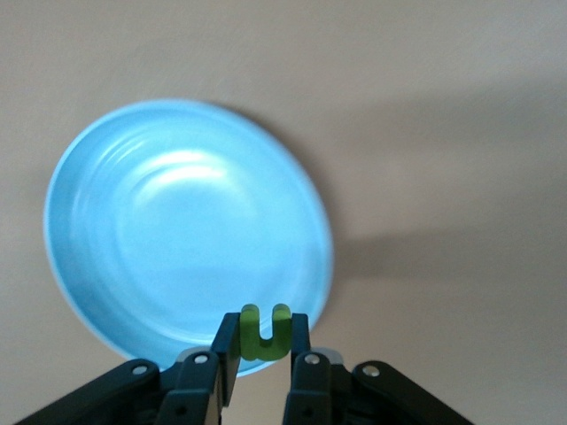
the blue plate at x=176, y=239/the point at x=322, y=221 farther from lens ... the blue plate at x=176, y=239
the point at x=150, y=376/the point at x=150, y=312 farther from lens ... the point at x=150, y=312
camera depth of the point at x=539, y=235 ... 8.6 inches
the point at x=229, y=63 z-depth ... 8.5 inches
